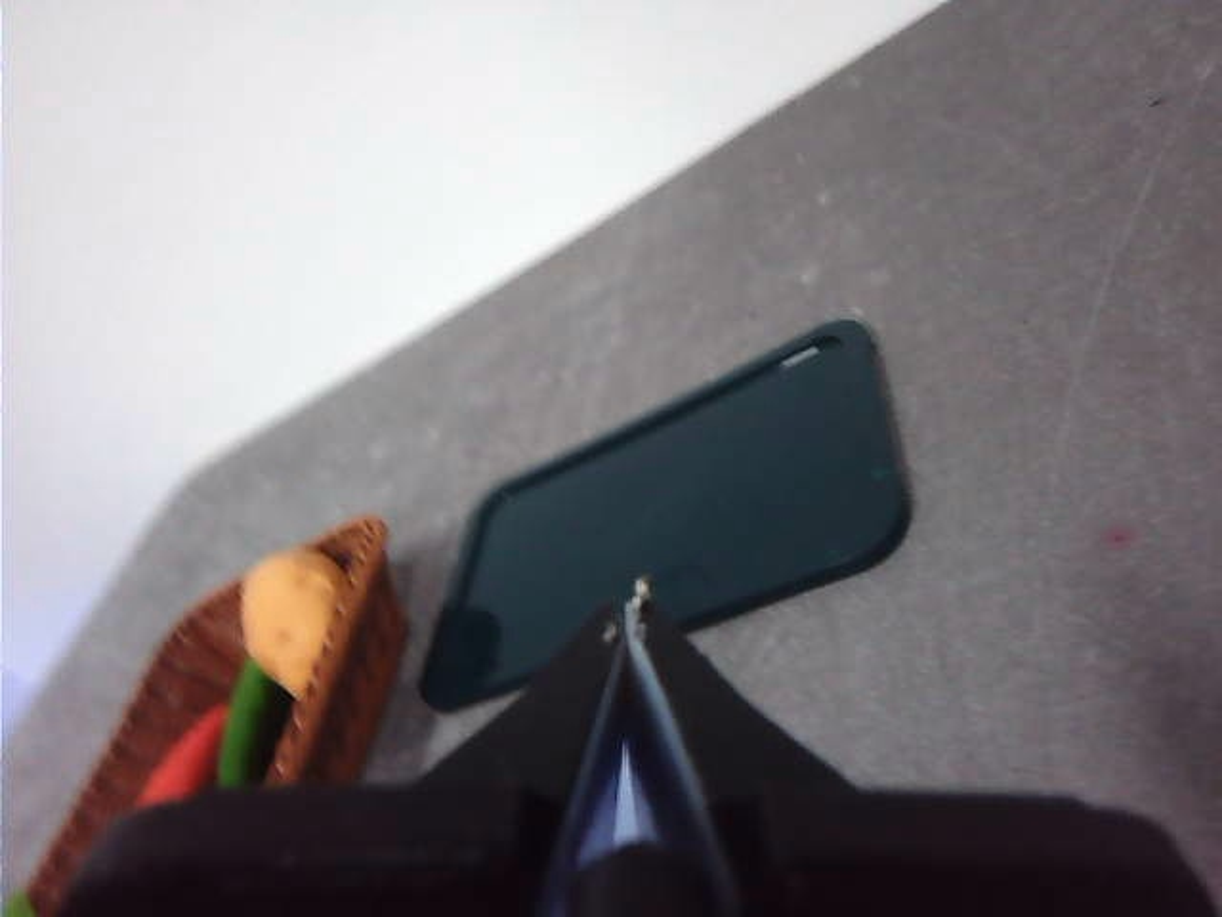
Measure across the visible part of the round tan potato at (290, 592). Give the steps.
Physical size ≈ 7.1 cm
Edges: (263, 668), (306, 550)
Size in the image = √((306 − 263)² + (668 − 550)²) = 126 px
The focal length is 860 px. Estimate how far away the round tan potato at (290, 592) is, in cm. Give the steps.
Distance from the camera = focal length × physical size ÷ size in the image = 860 × 7.1 ÷ 126 = 48.5 cm
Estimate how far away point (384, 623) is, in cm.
48.1
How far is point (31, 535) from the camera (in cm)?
121.5
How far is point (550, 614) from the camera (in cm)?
44.1
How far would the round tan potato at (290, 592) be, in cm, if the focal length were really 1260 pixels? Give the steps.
Distance from the camera = focal length × physical size ÷ size in the image = 1260 × 7.1 ÷ 126 = 71.0 cm
